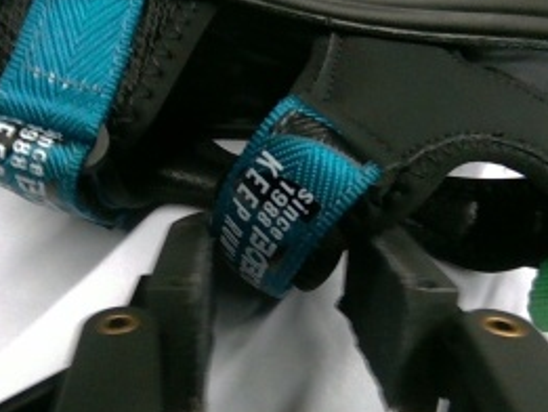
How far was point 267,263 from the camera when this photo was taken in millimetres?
88

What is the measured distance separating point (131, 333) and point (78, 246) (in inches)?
3.29

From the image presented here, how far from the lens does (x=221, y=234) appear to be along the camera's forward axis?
0.299 ft

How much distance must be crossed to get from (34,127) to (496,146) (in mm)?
98

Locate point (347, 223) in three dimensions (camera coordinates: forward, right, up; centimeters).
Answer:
(8.8, 1.4, -0.3)

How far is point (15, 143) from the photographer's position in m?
0.094

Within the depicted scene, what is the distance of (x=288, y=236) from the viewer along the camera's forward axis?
8.4cm

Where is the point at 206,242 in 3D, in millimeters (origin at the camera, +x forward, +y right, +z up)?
(89, -13, -7)

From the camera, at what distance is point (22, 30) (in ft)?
0.304

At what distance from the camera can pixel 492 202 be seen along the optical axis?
0.137 m

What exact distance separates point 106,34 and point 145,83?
0.012 meters

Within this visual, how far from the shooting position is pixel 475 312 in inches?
2.84

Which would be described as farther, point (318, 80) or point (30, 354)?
point (30, 354)

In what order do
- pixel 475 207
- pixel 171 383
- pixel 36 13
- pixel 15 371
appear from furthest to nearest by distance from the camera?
1. pixel 475 207
2. pixel 15 371
3. pixel 36 13
4. pixel 171 383

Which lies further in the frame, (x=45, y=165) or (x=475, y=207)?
(x=475, y=207)

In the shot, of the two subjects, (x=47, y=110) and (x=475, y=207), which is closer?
(x=47, y=110)

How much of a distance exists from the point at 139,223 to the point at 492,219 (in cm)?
10.7

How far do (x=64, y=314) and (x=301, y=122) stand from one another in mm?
91

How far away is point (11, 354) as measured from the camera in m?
0.116

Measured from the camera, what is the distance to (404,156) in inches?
3.19

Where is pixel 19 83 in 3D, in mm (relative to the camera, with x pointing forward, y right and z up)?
(93, -54, 26)

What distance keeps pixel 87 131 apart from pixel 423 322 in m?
0.075

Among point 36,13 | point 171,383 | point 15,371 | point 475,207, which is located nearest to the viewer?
point 171,383
